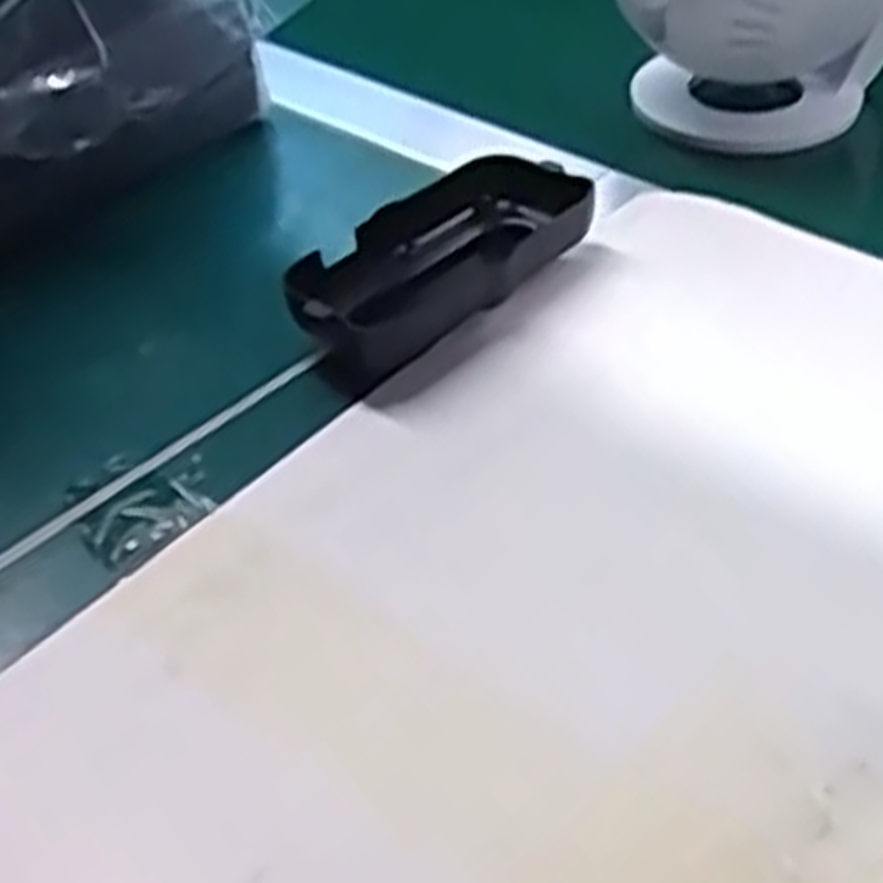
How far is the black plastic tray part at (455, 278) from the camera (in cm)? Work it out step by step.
Opposite edges: (328, 354), (591, 181)
Real size ≈ 10.5 cm
Size in pixels = √((591 - 328)² + (354 - 181)²) = 315 px
Focal length ≈ 1320 px
Distance from the camera = focal length × real size / size in pixels = 1320 × 10.5 / 315 = 44.0 cm
